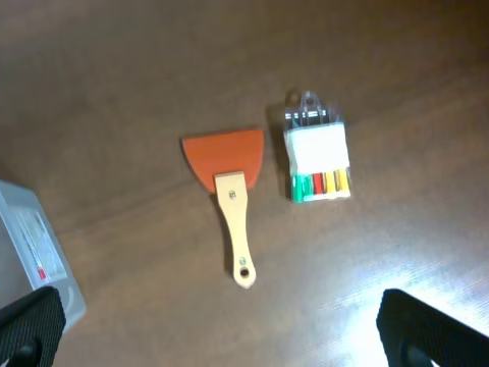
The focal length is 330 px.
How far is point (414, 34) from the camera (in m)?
0.42
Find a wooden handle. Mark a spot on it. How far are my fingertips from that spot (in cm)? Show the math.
Where the fingertips would meet: pixel (216, 304), depth ≈ 9.5 cm
Wooden handle: pixel (230, 181), depth ≈ 38.4 cm
Forward = object depth - fingertip depth = 38.4 - 9.5 = 28.9 cm
Right of the fingertips ≈ 1.6 cm
Down from the fingertips ≈ -3.6 cm
Straight-line distance = sqrt(forward^2 + right^2 + down^2) = sqrt(28.9^2 + 1.6^2 + (-3.6)^2) = 29.2 cm
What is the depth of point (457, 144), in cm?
40.5
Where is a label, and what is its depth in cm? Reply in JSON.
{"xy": [51, 271], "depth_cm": 33.0}
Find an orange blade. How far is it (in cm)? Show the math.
Location: (227, 152)
Opposite edges: (191, 165), (262, 157)
Apparent size = sqrt((262 - 191)^2 + (165 - 157)^2) = 71 px
Physical size ≈ 8.5 cm
Depth = focal length * physical size / apparent size = 330 * 8.5 / 71 = 39.5 cm
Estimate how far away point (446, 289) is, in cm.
38.4
